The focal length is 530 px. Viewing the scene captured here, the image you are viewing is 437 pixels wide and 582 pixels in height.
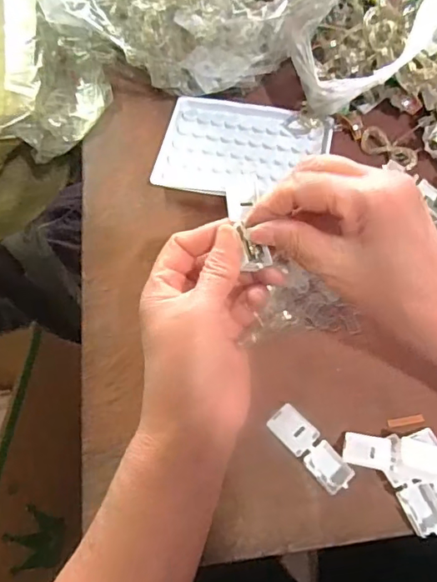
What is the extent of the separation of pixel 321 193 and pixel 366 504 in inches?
7.13

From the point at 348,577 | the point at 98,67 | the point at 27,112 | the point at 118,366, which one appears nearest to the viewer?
the point at 118,366

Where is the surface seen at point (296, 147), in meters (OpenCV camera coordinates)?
(0.063, -0.115, 0.415)

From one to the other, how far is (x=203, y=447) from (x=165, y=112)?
0.287 m

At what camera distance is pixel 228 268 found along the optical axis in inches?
11.18

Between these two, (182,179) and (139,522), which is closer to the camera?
(139,522)

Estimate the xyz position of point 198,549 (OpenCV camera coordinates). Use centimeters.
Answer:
(-1.0, 13.5, 28.0)

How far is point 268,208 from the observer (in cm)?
27.6

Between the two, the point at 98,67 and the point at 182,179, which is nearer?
the point at 182,179

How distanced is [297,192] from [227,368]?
99 millimetres

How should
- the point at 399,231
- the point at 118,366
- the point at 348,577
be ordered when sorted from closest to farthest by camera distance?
the point at 399,231, the point at 118,366, the point at 348,577

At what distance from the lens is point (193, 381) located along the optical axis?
10.53 inches

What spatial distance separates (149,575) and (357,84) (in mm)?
324

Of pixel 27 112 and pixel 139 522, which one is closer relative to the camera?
pixel 139 522

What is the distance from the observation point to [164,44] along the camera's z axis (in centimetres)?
40.0

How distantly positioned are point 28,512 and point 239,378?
400 mm

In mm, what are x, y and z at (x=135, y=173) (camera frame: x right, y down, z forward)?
(-65, -92, 413)

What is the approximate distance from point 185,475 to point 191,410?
3.3 centimetres

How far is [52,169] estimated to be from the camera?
1.680 ft

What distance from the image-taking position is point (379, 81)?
0.350 metres

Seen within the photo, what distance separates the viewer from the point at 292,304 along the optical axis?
36.1 cm

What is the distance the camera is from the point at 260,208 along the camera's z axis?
0.918 ft

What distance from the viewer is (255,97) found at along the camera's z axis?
17.66 inches
